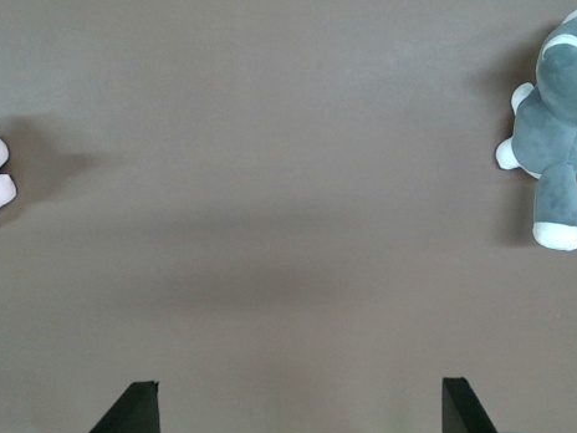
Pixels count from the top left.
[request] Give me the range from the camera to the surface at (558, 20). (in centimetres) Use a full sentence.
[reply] Seen from the camera, the surface at (558, 20) lies at a depth of 57.3 centimetres.
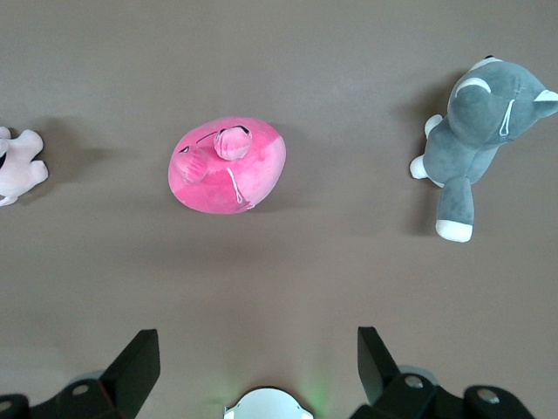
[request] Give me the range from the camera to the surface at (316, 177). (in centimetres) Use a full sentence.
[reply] Seen from the camera, the surface at (316, 177) lies at a depth of 61.2 centimetres.
